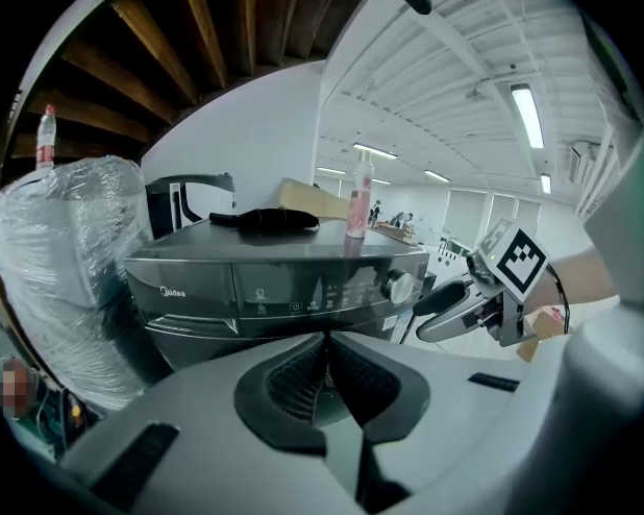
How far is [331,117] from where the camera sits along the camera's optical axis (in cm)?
229.1

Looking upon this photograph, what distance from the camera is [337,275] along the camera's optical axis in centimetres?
23.7

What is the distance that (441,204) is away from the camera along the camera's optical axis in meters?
4.870

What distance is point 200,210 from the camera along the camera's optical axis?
0.833 m

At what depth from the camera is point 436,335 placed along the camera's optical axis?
0.512ft

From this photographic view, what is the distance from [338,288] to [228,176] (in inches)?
48.60

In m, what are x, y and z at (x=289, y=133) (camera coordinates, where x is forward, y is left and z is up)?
(1.262, 0.316, 1.188)

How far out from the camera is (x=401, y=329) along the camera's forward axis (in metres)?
0.351

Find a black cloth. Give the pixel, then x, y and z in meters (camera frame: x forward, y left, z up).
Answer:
[264, 218], at (0.371, 0.144, 0.097)

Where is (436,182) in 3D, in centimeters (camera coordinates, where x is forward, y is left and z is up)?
(476.8, -425.2, 278.5)

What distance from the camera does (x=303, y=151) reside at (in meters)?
1.391

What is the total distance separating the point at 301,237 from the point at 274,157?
4.581ft

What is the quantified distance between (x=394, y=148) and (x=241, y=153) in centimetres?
359.0

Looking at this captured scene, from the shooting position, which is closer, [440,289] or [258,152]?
[440,289]

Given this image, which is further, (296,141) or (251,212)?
(296,141)

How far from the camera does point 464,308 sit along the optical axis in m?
0.141

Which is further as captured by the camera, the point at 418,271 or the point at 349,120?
the point at 349,120

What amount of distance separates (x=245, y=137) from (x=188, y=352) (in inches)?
64.10
